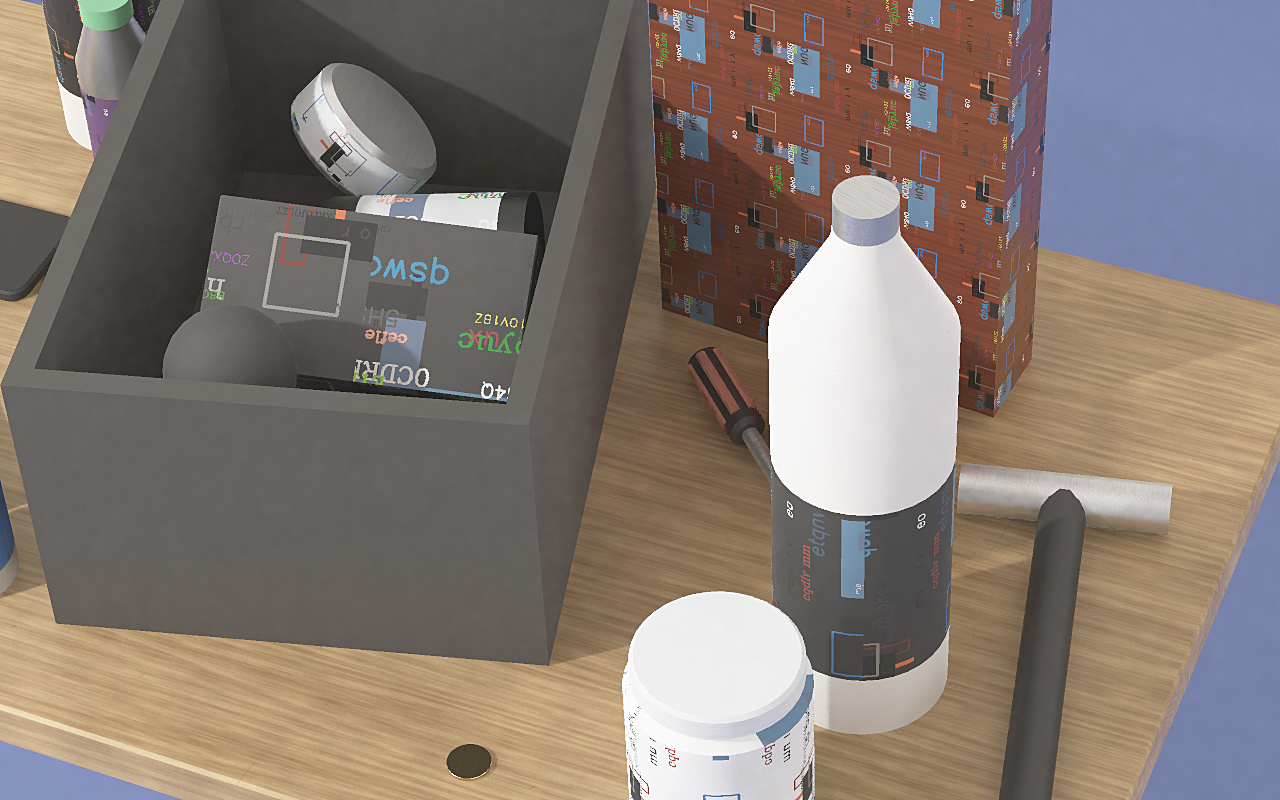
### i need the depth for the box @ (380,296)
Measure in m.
Around 1.70m

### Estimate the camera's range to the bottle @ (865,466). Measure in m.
Around 1.52m

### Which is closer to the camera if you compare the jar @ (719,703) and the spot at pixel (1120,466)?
The jar @ (719,703)

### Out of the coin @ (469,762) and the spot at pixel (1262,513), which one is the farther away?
The spot at pixel (1262,513)

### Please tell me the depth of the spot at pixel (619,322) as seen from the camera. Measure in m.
Around 1.85m

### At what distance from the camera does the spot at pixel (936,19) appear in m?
Around 1.65m

